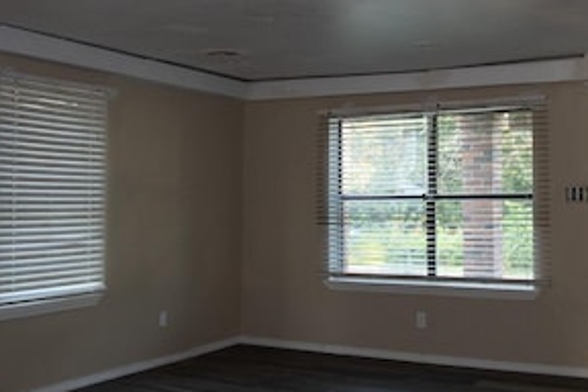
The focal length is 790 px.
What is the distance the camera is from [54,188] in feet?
16.8

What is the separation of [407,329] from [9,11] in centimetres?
372

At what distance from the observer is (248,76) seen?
21.2 feet

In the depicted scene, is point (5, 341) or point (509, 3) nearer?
point (509, 3)

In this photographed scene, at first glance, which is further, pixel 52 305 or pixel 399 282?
pixel 399 282

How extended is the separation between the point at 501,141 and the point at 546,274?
102 centimetres

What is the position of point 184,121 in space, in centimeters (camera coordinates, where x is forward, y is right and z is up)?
(630, -86, 60)

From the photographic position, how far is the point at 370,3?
3986 mm

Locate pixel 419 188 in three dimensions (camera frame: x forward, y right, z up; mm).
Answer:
(6145, 981, 59)

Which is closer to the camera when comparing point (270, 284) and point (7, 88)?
point (7, 88)

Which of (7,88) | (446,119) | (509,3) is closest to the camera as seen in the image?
(509,3)

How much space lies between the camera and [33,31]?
15.8 ft

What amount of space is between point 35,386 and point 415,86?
3417 mm

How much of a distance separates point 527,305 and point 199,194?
270cm

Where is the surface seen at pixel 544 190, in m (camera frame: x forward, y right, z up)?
(5.67, 1.81, 0.04)

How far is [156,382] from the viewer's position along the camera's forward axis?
5496mm

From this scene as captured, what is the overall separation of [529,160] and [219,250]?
265 centimetres

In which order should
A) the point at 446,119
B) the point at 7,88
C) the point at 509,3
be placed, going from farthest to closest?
1. the point at 446,119
2. the point at 7,88
3. the point at 509,3

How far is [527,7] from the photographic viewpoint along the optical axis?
407cm

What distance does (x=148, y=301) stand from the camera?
5.95 m

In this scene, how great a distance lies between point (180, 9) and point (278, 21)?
58 centimetres

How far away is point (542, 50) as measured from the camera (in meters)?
5.23

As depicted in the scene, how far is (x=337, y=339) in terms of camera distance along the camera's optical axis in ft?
21.4
